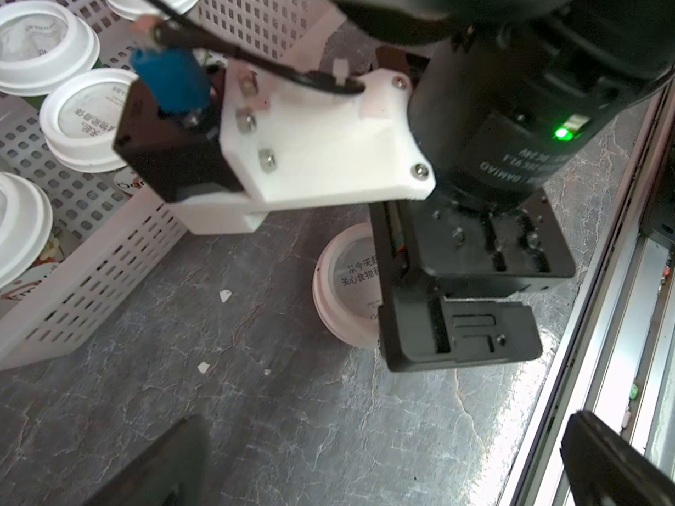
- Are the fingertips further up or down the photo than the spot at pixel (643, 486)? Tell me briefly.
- In the photo, the fingertips appear further up.
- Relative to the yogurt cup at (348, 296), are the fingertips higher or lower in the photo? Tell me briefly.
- The fingertips are lower in the photo.
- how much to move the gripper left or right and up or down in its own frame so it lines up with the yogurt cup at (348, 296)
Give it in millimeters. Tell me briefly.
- The gripper should go 23 mm left and 46 mm down.
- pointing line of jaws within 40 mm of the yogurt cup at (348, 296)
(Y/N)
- N.
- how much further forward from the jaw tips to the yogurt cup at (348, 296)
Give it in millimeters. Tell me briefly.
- The yogurt cup at (348, 296): 112 mm.
